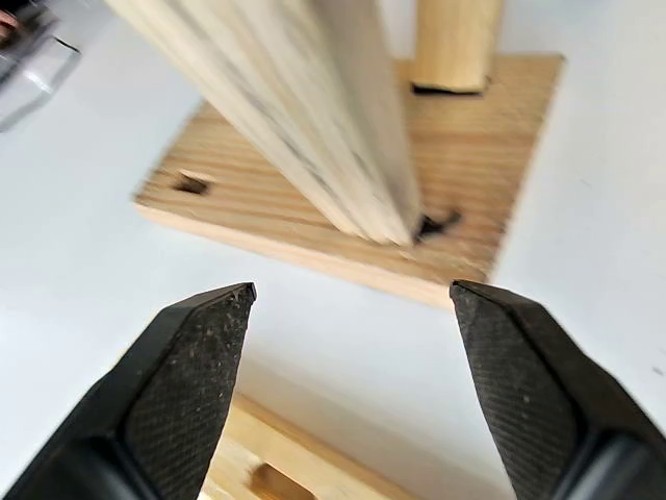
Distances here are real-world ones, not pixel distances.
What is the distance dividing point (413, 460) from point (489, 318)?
0.08 m

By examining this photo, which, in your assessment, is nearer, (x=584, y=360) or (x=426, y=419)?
(x=584, y=360)

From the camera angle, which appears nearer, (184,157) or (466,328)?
(466,328)

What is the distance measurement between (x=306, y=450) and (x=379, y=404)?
0.04m

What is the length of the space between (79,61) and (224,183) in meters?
0.43

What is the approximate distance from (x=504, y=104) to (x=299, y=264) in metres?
0.13

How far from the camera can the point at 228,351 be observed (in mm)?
84

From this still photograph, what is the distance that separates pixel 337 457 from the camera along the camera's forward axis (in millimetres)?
122

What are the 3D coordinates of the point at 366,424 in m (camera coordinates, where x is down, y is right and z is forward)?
(0.068, 0.011, 0.139)

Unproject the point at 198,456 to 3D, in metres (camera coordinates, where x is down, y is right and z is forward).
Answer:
(0.039, -0.030, 0.067)

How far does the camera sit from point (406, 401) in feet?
0.45

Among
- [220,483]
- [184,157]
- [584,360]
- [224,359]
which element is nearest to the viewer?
[584,360]

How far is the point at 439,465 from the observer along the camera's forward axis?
0.12 metres

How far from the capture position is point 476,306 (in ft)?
0.27

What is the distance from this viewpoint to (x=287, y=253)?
0.578ft

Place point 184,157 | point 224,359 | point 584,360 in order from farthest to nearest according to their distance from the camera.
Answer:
point 184,157
point 224,359
point 584,360

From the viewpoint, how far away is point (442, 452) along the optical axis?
12.5 centimetres

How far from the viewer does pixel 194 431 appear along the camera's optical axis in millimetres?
66

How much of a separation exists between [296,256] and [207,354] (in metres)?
0.11

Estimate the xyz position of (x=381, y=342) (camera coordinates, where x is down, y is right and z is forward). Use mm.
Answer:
(35, 19, 152)

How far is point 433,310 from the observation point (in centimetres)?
14.8

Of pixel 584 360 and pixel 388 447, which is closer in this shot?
pixel 584 360

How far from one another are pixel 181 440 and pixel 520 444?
0.07 metres
